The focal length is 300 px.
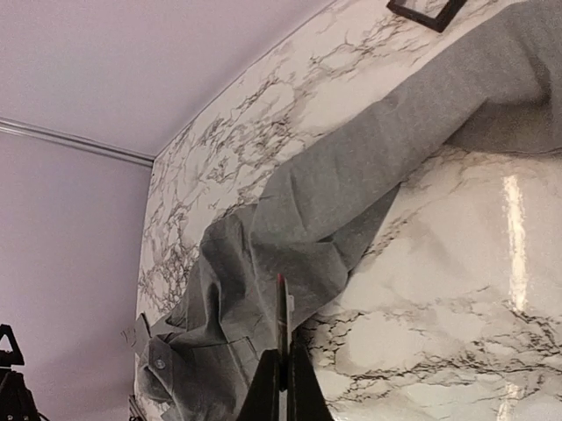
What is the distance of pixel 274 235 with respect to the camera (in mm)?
253

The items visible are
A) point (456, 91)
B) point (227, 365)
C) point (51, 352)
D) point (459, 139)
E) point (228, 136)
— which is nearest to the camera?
point (456, 91)

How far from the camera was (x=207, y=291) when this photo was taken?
315mm

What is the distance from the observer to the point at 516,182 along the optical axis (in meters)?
0.139

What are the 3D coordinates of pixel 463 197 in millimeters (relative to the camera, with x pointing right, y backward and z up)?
(120, -167, 7)

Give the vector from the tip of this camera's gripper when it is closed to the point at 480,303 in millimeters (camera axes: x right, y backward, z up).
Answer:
(121, -51, -5)

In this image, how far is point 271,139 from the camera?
1.158ft

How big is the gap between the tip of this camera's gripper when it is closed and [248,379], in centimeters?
23.8

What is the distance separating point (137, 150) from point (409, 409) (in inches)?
35.74

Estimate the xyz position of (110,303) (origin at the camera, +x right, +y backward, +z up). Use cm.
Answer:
(-46.5, -74.8, -26.8)

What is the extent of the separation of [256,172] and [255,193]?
0.027 m

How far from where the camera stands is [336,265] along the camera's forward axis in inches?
9.28

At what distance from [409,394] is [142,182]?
90.4 centimetres

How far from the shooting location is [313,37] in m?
0.327

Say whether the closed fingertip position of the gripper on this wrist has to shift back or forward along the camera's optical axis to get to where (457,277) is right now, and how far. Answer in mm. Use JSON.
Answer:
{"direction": "forward", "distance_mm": 67}

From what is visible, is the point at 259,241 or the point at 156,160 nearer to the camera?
the point at 259,241

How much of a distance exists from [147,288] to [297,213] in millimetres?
566

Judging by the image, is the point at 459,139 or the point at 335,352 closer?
the point at 459,139

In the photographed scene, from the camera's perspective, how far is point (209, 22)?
0.382 meters

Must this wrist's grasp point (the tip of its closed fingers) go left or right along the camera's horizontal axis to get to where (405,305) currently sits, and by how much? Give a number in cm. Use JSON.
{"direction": "right", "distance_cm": 8.8}

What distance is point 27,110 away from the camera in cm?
58.6

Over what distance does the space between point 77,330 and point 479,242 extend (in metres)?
0.901

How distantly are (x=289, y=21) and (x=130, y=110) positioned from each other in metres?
0.436

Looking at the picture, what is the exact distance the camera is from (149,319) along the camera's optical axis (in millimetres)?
620

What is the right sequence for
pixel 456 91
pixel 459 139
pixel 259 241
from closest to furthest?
pixel 456 91
pixel 459 139
pixel 259 241

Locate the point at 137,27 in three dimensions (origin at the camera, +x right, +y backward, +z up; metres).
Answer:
(-0.213, -0.382, 0.282)

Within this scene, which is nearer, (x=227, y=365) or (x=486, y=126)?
(x=486, y=126)
